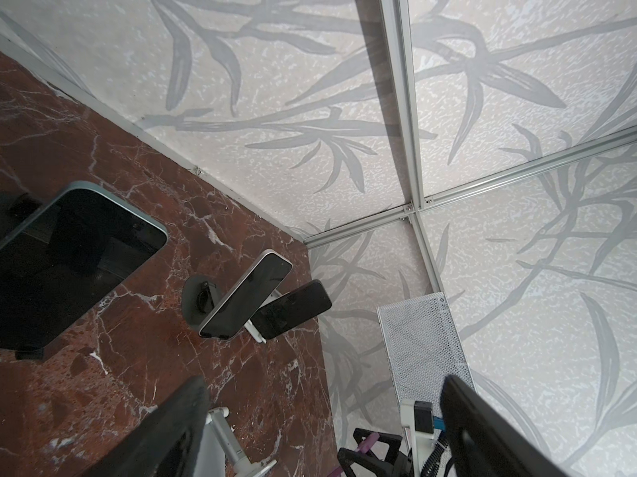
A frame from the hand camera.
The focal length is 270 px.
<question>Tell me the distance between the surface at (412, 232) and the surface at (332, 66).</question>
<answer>56.2 cm</answer>
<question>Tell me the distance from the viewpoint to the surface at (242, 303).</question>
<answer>38.7 cm</answer>
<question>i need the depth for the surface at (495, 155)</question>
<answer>68.4 cm</answer>
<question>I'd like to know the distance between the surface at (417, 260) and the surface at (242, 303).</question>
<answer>59.1 cm</answer>
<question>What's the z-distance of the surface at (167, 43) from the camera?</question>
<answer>33.5 cm</answer>
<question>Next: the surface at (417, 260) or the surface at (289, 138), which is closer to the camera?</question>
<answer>the surface at (289, 138)</answer>
